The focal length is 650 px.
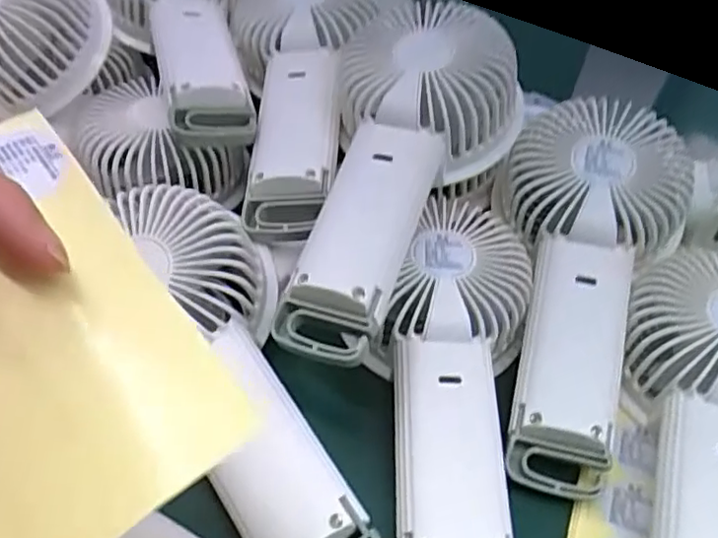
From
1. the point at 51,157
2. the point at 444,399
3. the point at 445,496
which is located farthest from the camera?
the point at 444,399

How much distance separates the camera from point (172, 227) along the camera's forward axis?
252 millimetres

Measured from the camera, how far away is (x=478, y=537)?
0.219 metres

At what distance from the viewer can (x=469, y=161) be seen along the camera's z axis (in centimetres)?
29.3

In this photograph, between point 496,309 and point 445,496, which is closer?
point 445,496

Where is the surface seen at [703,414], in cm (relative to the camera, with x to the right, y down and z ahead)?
(12.9, 5.4, 24.5)

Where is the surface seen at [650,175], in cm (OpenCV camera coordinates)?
(12.5, -4.0, 28.2)

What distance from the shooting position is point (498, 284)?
27.5 centimetres

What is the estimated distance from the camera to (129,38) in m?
0.380

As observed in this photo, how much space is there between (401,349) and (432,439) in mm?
41

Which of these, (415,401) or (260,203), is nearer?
(415,401)

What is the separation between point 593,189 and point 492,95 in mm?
60

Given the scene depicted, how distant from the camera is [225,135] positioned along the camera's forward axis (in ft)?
0.972

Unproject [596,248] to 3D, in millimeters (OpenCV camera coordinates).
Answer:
(99, -8, 274)

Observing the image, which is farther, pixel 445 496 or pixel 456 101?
pixel 456 101

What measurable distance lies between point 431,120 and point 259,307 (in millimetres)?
105

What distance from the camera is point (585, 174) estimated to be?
11.15 inches

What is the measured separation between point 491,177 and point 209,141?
137 mm

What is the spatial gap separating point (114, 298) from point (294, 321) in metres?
0.099

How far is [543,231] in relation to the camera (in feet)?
0.948

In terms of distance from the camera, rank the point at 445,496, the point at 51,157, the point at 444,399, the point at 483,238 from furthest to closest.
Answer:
the point at 483,238 > the point at 444,399 > the point at 445,496 > the point at 51,157

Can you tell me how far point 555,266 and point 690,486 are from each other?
0.097m

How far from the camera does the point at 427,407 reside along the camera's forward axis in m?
0.249
